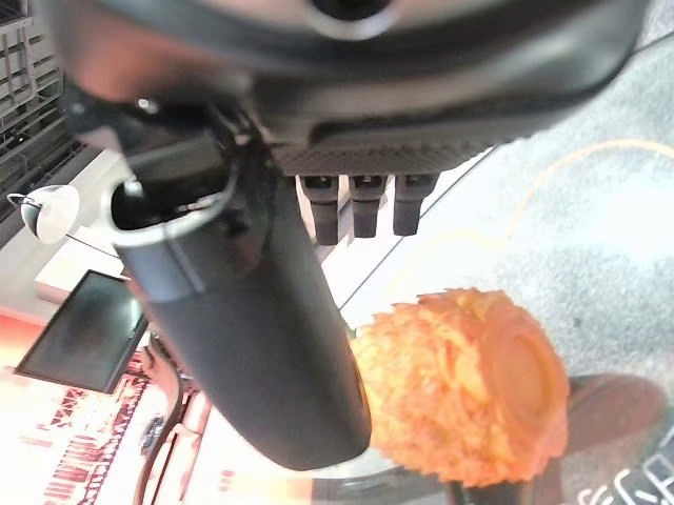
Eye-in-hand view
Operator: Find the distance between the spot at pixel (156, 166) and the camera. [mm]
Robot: 53 mm
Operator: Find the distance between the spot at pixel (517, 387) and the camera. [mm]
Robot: 136 mm
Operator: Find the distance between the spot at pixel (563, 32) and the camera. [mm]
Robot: 46 mm
